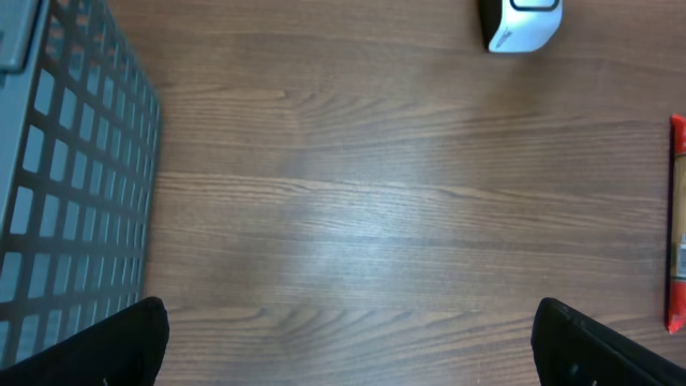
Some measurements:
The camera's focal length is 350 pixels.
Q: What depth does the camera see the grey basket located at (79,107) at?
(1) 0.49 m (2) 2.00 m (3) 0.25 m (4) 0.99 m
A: 3
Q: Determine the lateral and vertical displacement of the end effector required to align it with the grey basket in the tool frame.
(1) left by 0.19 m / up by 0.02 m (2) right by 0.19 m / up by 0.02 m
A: 1
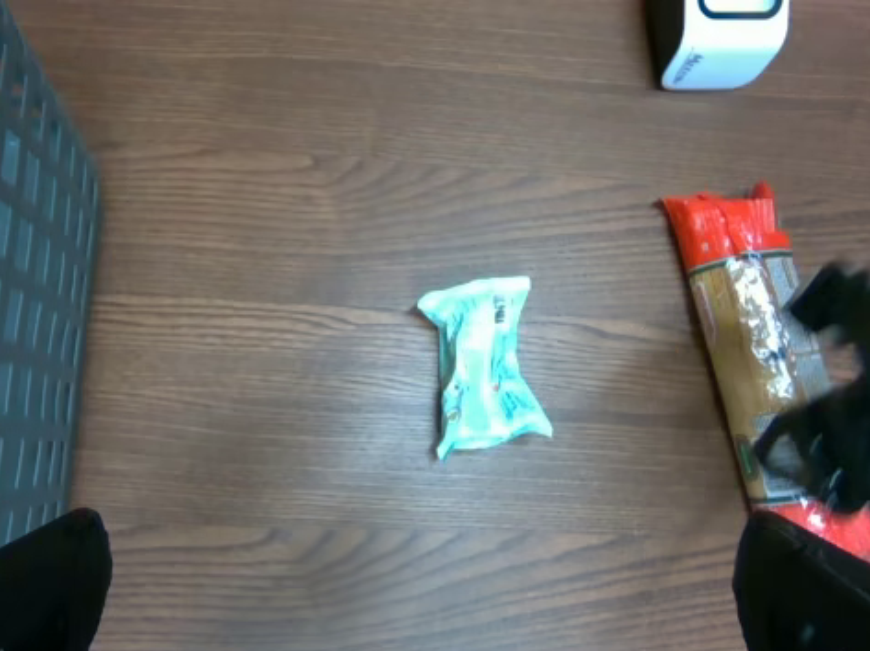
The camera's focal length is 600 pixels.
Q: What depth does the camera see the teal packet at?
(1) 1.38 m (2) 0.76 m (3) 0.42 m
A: 3
